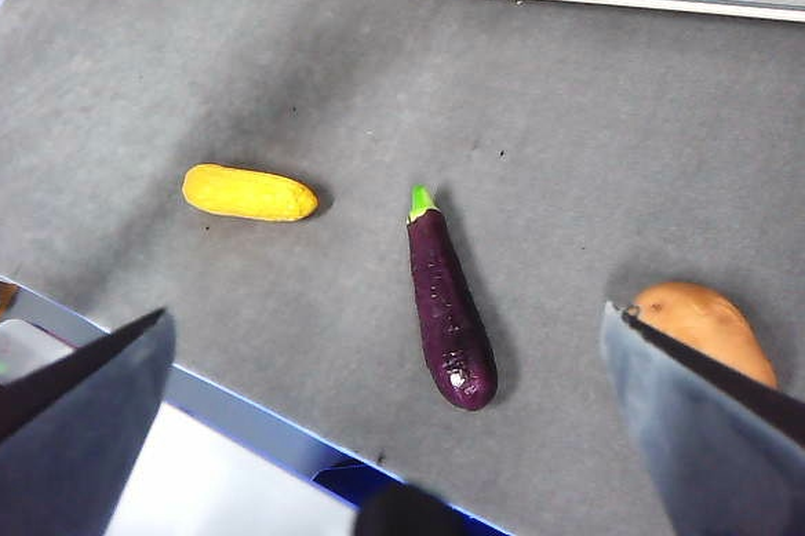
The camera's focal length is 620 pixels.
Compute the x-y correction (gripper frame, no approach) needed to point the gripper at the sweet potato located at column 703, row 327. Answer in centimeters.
right: 17.2 cm, down: 11.8 cm
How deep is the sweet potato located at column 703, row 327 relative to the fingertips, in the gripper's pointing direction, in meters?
0.184 m
